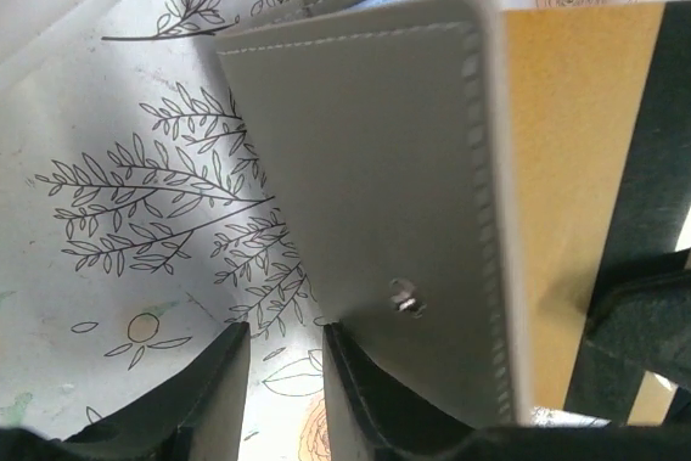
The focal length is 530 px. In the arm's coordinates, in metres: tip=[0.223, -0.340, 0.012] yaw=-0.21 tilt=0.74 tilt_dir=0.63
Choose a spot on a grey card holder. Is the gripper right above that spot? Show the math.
Grey card holder: at (368, 84)
Spot straight below the gripper: (272, 320)
Error right in the picture: about -0.012 m, ignoring height (the point only appears right of the landing spot because of the viewpoint)
Error up in the picture: about 0.067 m
Picture right, in the arm's axes = (cos(yaw), sin(yaw)) = (cos(-0.21), sin(-0.21)) = (0.978, -0.208)
Picture up, in the arm's axes = (-sin(yaw), cos(yaw)) = (0.208, 0.978)
Move = error right * picture right + error up * picture up = -0.012 * (0.978, -0.208) + 0.067 * (0.208, 0.978) = (0.002, 0.068) m
Goal = tip + move = (0.223, -0.340) + (0.002, 0.068) = (0.225, -0.272) m
Length of the move = sqrt(0.002^2 + 0.068^2) = 0.068 m
Lined up (within 0.02 m)? 0.068 >= 0.02, so no
